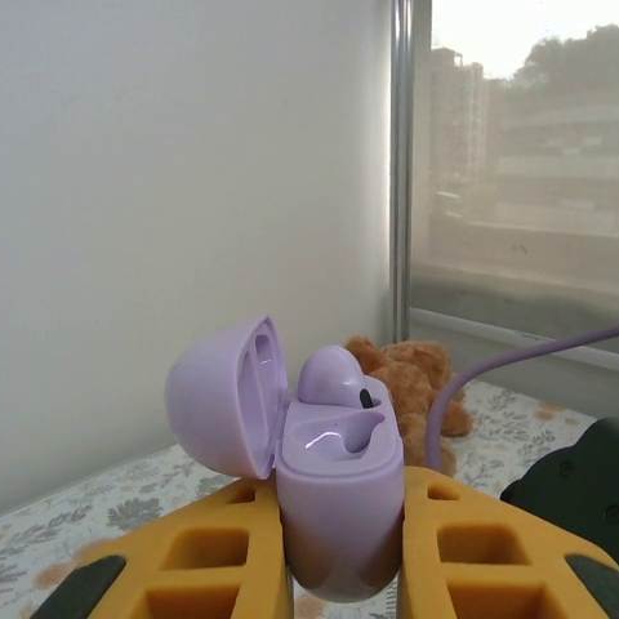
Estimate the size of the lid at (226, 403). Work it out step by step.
Real size: about 2.4 cm
Edge pixels: (226, 330), (226, 473)
Size in pixels = 473 - 330 = 143 px
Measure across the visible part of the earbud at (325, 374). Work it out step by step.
Real size: about 1.3 cm
Edge pixels: (301, 373), (364, 378)
Size in pixels = sqrt((364 - 301)^2 + (378 - 373)^2) = 63 px
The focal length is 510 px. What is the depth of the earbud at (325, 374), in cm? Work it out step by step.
Distance from the camera = focal length * real size / size in pixels = 510 * 1.3 / 63 = 10.5 cm
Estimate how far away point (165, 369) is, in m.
0.740
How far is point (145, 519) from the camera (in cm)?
56.0
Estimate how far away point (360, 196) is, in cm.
94.9
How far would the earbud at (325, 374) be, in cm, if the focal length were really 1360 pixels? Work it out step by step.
Distance from the camera = focal length * real size / size in pixels = 1360 * 1.3 / 63 = 28.1 cm
